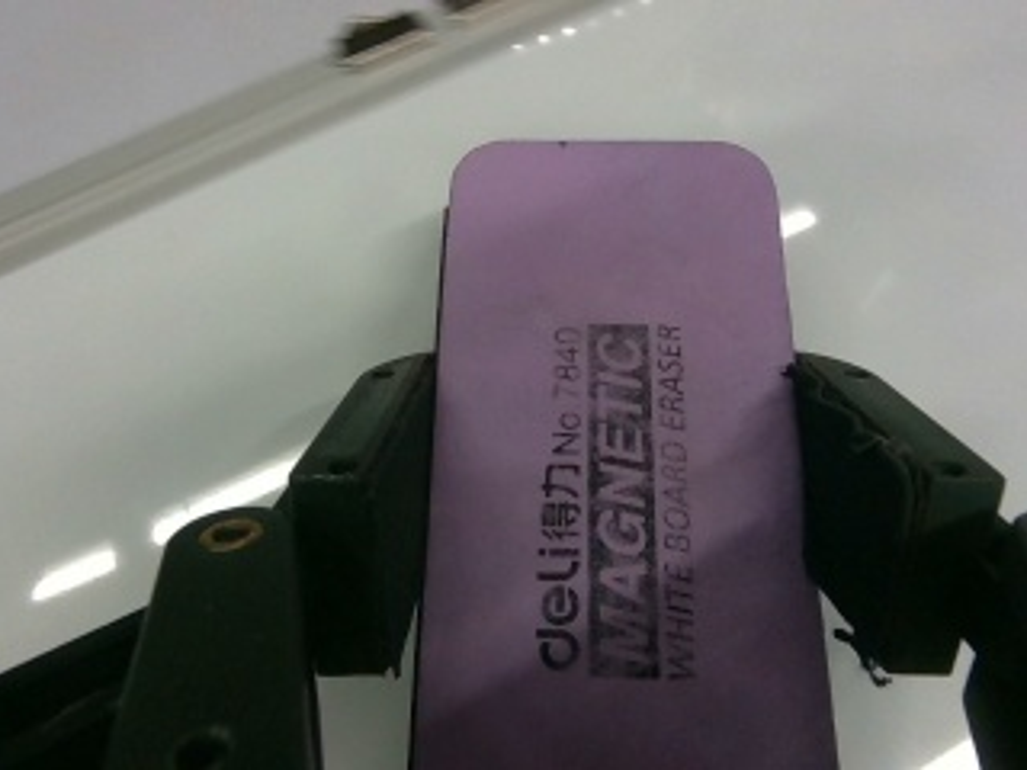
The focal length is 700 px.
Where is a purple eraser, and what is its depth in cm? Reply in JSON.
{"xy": [624, 640], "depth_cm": 7.8}
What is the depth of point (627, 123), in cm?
14.6
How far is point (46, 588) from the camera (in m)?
0.12
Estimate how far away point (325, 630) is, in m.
0.07
